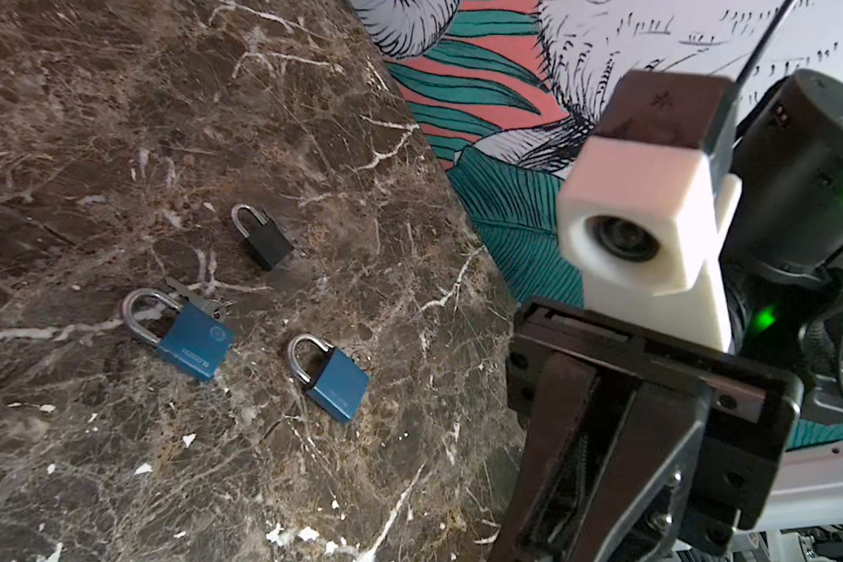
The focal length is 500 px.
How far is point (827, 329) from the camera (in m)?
0.233
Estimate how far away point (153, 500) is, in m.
0.279
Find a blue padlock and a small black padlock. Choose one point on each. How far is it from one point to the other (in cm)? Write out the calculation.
Blue padlock: pixel (338, 387), depth ≈ 39.1 cm
Small black padlock: pixel (268, 245), depth ≈ 39.1 cm
Gap in the image plane ≈ 11.7 cm
Depth gap = 39.1 - 39.1 = 0.0 cm
Distance = sqrt(gap in the image plane^2 + depth gap^2) = sqrt(11.7^2 + 0.0^2) = 11.7 cm
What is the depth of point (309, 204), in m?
0.458
